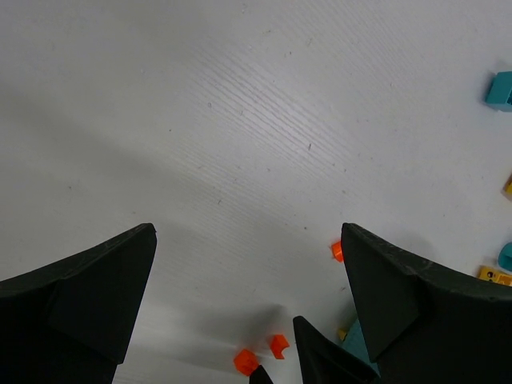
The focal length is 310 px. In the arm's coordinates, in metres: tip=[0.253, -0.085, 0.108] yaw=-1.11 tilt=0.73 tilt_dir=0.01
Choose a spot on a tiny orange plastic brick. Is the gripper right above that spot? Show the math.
Tiny orange plastic brick: at (280, 343)
Where the gripper would land: (203, 188)
Gap right in the picture ≈ 0.064 m
Gap up in the picture ≈ -0.157 m
Picture right, in the arm's axes = (cos(yaw), sin(yaw)) = (cos(-1.11), sin(-1.11)) = (0.445, -0.896)
Picture up, in the arm's axes = (-sin(yaw), cos(yaw)) = (0.896, 0.445)
Move = gap right × picture right + gap up × picture up = 0.064 × (0.445, -0.896) + (-0.157) × (0.896, 0.445) = (-0.112, -0.127) m
New position = tip + move = (0.253, -0.085) + (-0.112, -0.127) = (0.141, -0.212) m
Length of the move = √((-0.112)² + (-0.127)²) = 0.169 m
Lined up (within 0.02 m)? 0.169 ≥ 0.02, so no
